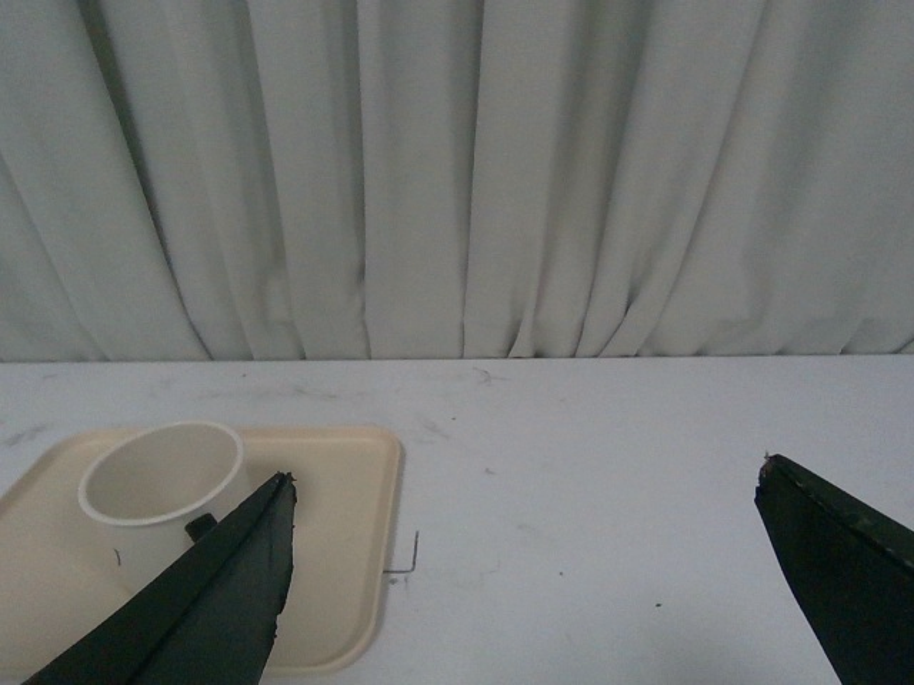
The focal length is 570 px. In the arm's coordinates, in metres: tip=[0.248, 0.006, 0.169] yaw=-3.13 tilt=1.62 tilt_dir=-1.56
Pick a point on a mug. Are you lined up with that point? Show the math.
Mug: pixel (160, 488)
Spot straight below the gripper: below the picture
Gap right in the picture ≈ -0.223 m
Gap up in the picture ≈ 0.233 m
Picture right, in the arm's axes = (cos(yaw), sin(yaw)) = (cos(-3.13), sin(-3.13)) = (-1.000, -0.012)
Picture up, in the arm's axes = (-sin(yaw), cos(yaw)) = (0.012, -1.000)
Move = gap right * picture right + gap up * picture up = -0.223 * (-1.000, -0.012) + 0.233 * (0.012, -1.000) = (0.226, -0.230) m
New position = tip + move = (0.248, 0.006) + (0.226, -0.230) = (0.474, -0.224) m
Distance to move = sqrt(0.226^2 + (-0.230)^2) = 0.322 m
Lined up (within 0.02 m)? 0.322 >= 0.02, so no
